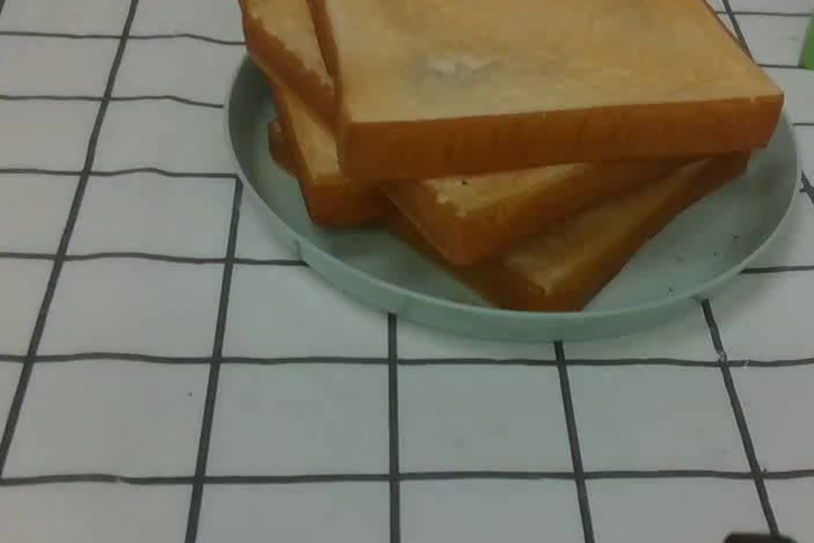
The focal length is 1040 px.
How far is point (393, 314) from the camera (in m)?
0.303
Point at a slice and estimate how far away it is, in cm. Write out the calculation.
Position in the image: (526, 42)
Endpoints: (323, 49), (741, 49)
Apparent size = 741 - 323 = 418 px
True size ≈ 12.1 cm
Depth = focal length * true size / apparent size = 1040 * 12.1 / 418 = 30.1 cm
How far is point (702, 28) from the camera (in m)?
0.306
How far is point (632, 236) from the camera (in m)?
0.316
